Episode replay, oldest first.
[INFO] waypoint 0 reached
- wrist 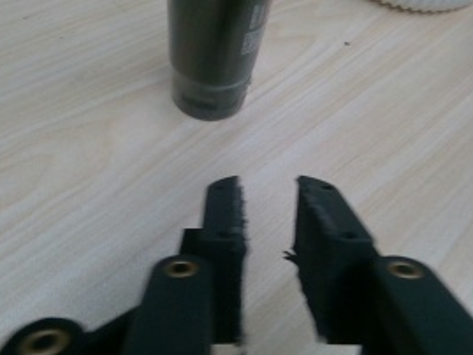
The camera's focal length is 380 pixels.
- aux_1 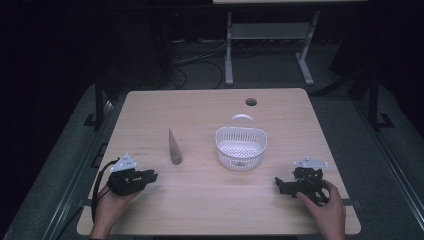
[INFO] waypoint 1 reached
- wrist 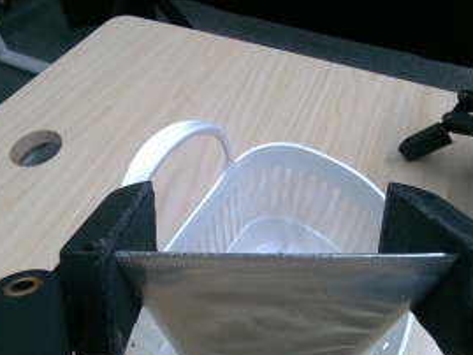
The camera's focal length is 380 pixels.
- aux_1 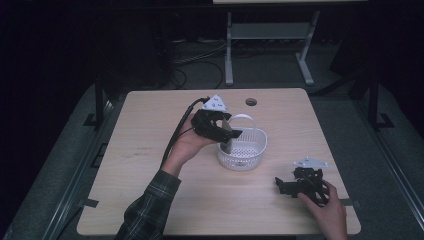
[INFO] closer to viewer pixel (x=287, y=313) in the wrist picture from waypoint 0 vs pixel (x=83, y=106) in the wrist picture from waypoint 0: Pixel (x=287, y=313) in the wrist picture from waypoint 0
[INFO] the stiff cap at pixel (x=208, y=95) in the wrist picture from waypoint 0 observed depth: 17.3 cm
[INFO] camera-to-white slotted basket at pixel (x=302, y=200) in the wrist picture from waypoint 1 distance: 25.2 cm
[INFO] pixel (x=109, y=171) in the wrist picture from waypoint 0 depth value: 16.6 cm
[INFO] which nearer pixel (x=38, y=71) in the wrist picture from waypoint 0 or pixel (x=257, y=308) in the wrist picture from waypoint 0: Pixel (x=257, y=308) in the wrist picture from waypoint 0
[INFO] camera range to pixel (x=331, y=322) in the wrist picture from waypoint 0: 8.0 cm
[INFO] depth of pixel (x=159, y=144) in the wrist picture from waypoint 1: 15.0 cm
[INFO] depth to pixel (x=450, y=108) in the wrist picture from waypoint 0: 21.5 cm
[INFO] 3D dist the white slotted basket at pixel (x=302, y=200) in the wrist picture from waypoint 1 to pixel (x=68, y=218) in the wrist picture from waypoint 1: 19.7 cm
